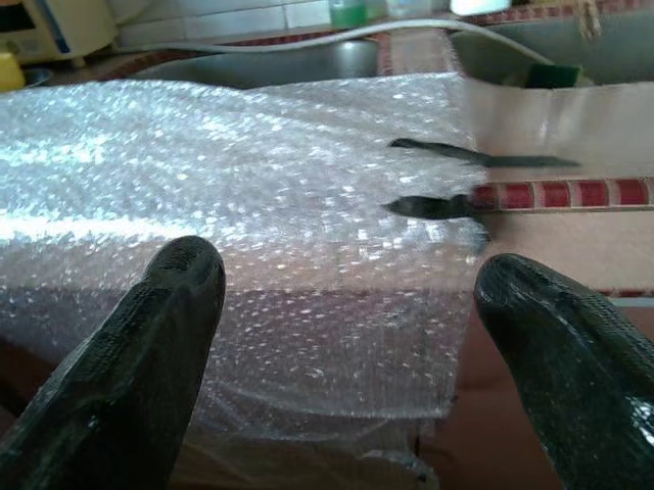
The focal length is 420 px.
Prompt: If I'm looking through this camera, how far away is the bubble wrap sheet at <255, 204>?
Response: About 247 mm

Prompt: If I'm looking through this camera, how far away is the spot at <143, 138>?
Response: About 305 mm

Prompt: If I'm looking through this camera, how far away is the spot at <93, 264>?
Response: About 284 mm

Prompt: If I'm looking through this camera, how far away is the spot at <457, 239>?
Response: About 225 mm

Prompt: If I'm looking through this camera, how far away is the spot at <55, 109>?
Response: About 376 mm

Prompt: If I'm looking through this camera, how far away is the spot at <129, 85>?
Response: About 372 mm

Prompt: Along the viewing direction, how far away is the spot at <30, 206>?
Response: About 279 mm

